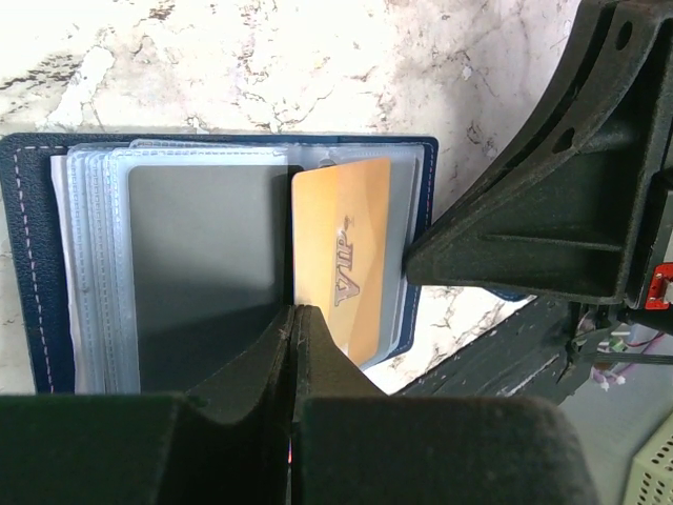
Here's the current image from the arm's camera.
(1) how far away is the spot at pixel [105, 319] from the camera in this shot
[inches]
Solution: 4.8 in
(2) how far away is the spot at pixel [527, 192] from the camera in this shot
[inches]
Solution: 6.6 in
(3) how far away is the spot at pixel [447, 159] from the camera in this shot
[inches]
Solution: 8.3 in
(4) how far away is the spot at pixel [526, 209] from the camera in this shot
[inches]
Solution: 6.8 in
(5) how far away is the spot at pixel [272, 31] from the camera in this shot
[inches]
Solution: 5.5 in
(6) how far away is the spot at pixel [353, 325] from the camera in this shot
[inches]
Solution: 7.2 in
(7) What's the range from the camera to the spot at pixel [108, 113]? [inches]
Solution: 4.7 in
